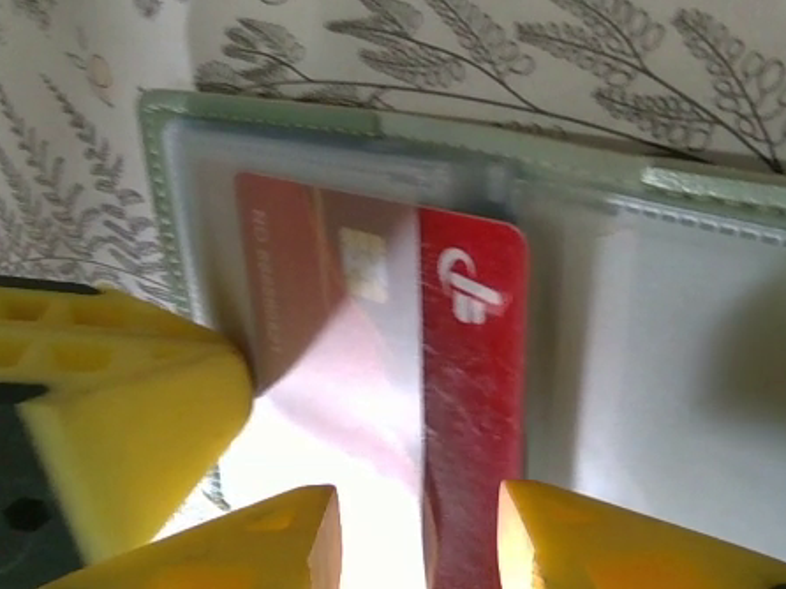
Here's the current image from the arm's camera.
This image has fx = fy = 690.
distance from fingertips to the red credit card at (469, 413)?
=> Around 0.7 inches
